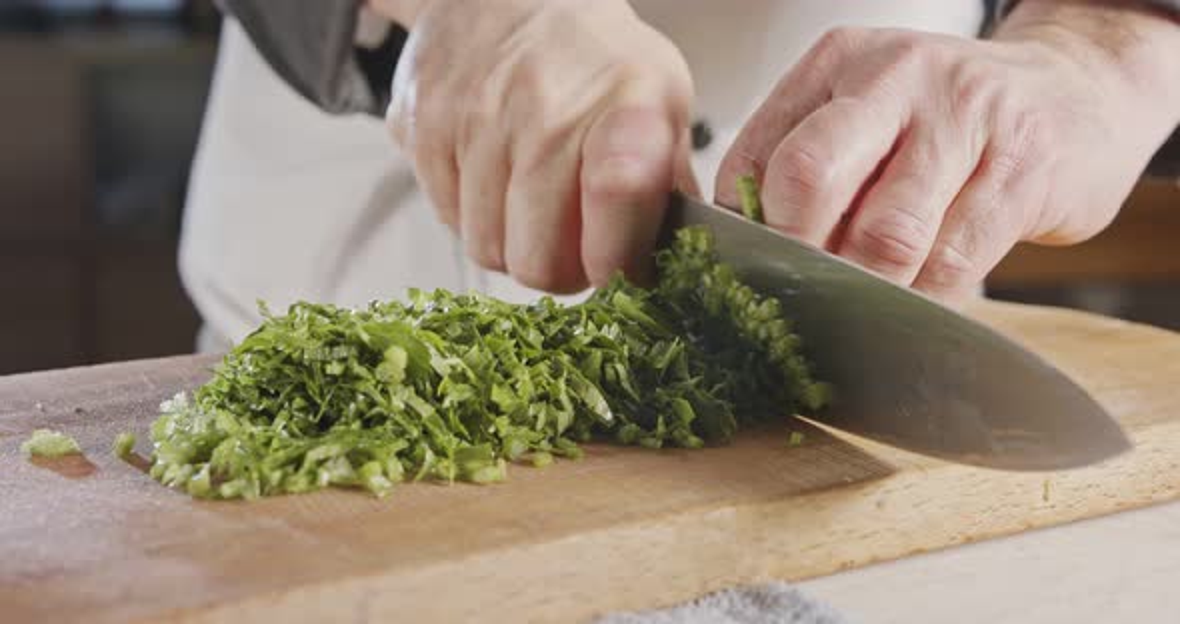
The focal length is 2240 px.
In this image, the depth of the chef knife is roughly 736 mm.
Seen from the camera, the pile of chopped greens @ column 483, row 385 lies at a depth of 735 mm.
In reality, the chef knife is 49 mm wide.
